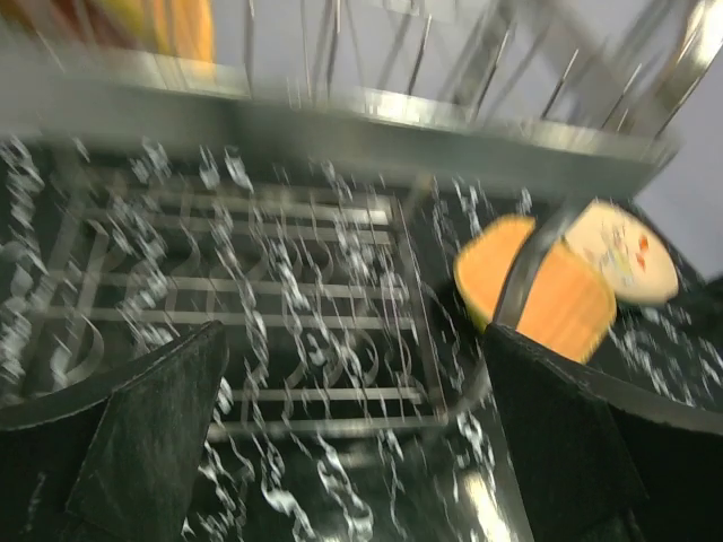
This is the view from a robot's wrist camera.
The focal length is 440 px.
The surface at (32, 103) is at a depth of 14.1 centimetres.
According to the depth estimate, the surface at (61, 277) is 48.0 centimetres from the camera.
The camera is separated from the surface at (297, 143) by 16.5 centimetres.
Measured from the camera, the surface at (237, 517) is 39.1 centimetres away.
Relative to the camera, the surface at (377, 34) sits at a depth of 63.9 centimetres.
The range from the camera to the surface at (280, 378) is 47.5 centimetres.
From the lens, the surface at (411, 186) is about 71.2 centimetres away.
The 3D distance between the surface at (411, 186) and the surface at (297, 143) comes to 56.5 centimetres.
